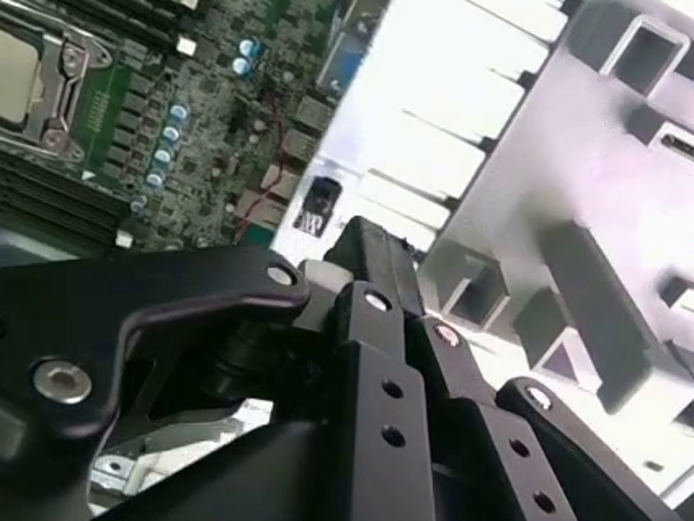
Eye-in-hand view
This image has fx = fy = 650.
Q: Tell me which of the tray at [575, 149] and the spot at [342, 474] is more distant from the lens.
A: the tray at [575, 149]
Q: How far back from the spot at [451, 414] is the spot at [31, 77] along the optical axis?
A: ~8.5 inches
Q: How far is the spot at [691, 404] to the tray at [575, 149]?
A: ~7.5 inches
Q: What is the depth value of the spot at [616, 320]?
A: ~12.0 inches
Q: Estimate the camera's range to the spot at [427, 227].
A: ~15.5 inches
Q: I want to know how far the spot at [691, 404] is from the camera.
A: ~16.4 inches
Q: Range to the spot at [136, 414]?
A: ~3.8 inches
